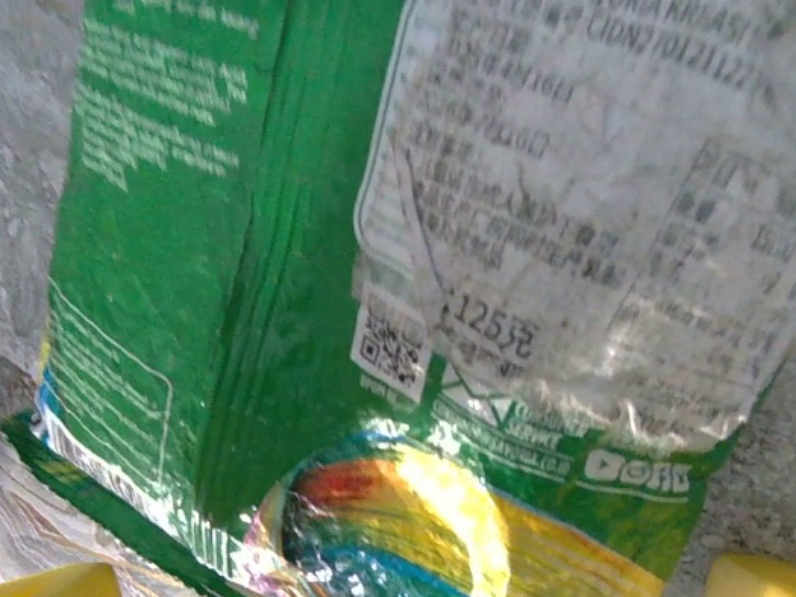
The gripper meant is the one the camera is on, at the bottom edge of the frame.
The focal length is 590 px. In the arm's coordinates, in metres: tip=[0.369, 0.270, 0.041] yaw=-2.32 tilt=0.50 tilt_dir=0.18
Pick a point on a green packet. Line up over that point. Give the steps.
Green packet: pixel (226, 303)
Going straight down, the gripper lands at: (415, 588)
Error right in the picture ≈ -0.020 m
Error up in the picture ≈ 0.045 m
Picture right, in the arm's axes = (cos(yaw), sin(yaw)) = (cos(-2.32), sin(-2.32)) = (-0.681, -0.732)
Picture up, in the arm's axes = (-sin(yaw), cos(yaw)) = (0.732, -0.681)
Move = error right * picture right + error up * picture up = -0.020 * (-0.681, -0.732) + 0.045 * (0.732, -0.681) = (0.047, -0.016) m
Target = tip + move = (0.369, 0.270) + (0.047, -0.016) = (0.416, 0.254) m
Length of the move = sqrt(0.047^2 + (-0.016)^2) = 0.050 m
Lined up to begin with (within 0.02 m)? 0.050 >= 0.02, so no
